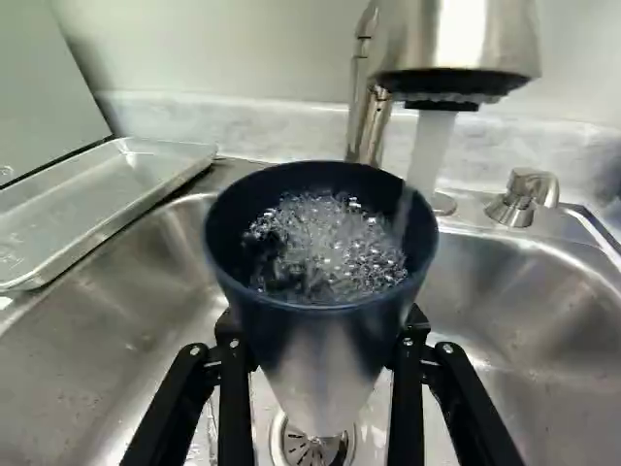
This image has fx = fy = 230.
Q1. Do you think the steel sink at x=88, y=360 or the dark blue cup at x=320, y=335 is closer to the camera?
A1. the dark blue cup

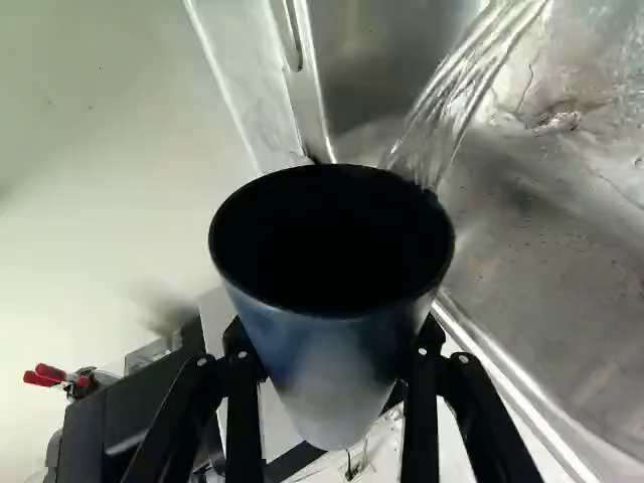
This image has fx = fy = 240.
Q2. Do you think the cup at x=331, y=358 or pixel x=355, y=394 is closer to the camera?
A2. the cup at x=331, y=358

